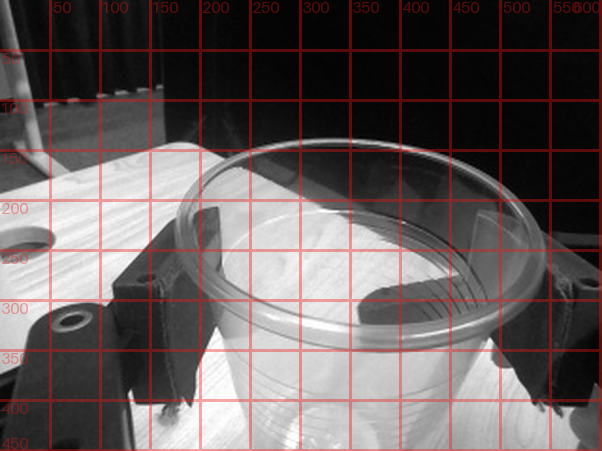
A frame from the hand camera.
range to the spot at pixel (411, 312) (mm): 131
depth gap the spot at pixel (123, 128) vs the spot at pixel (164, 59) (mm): 619
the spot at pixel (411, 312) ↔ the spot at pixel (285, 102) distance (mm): 1191
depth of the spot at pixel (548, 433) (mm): 265
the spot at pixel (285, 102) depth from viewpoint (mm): 1248
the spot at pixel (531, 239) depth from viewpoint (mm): 82
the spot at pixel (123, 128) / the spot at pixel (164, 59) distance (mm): 742
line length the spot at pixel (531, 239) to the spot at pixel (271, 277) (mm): 81
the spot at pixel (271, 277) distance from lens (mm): 138
